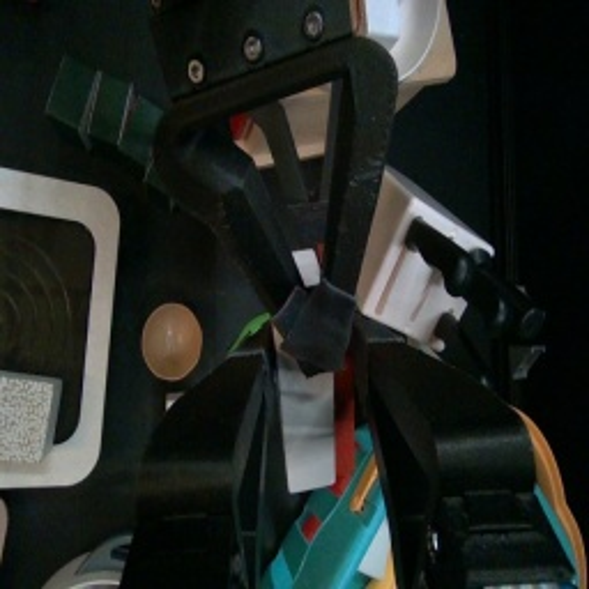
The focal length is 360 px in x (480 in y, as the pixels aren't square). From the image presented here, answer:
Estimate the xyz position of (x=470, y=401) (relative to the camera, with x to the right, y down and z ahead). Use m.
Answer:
(0.039, 0.018, 0.081)

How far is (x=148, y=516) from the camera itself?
7.1cm

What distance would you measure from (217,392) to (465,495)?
0.059m

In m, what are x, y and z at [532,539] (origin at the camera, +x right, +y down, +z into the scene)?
(0.043, 0.034, 0.066)

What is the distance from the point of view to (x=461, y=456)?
0.233 feet

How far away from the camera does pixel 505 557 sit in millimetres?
64

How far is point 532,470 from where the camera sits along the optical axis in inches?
2.81

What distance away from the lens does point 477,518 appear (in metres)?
0.069

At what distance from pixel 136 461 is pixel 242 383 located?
0.808 ft

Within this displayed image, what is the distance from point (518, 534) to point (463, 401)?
0.022 meters

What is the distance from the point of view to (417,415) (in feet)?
0.262

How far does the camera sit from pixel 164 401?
0.307m

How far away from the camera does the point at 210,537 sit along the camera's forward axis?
0.069 m

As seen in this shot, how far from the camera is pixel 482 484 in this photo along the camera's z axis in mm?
71

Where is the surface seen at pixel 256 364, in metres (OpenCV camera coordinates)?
(-0.012, 0.016, 0.106)

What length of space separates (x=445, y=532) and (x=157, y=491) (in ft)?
0.186

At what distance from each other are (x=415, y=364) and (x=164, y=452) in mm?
65
